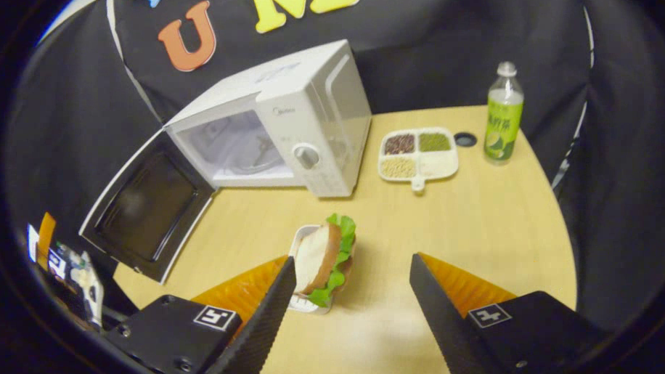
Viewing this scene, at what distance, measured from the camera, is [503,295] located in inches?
3.04

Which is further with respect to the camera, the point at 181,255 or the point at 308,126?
the point at 181,255

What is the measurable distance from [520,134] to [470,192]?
252 mm

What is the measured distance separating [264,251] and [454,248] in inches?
13.05

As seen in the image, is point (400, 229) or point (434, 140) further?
point (434, 140)

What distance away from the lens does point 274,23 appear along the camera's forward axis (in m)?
0.51

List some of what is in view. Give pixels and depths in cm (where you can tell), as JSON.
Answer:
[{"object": "desk", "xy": [494, 229], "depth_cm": 29.5}, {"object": "microwave", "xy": [284, 120], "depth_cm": 31.5}, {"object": "sandwich", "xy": [323, 261]}]

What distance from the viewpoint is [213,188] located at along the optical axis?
0.60m

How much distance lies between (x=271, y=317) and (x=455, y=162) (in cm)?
43.1

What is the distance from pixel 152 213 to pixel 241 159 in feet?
1.01

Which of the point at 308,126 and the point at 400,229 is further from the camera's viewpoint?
the point at 400,229

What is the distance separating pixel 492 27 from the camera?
349 mm

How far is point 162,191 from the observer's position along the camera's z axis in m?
0.46

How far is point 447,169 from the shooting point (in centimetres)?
40.1

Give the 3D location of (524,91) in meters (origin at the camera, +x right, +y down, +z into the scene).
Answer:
(0.581, -0.314, 0.456)

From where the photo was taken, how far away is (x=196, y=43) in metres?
0.56

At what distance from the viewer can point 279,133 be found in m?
0.34

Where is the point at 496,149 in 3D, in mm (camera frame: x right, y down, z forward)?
(305, -72, 348)
